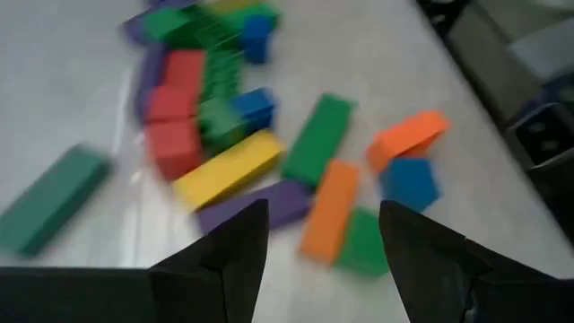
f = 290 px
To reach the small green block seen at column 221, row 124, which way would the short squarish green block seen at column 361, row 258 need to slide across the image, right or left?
left

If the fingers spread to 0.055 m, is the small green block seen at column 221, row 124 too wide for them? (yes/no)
no

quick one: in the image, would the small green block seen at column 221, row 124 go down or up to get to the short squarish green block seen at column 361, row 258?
down

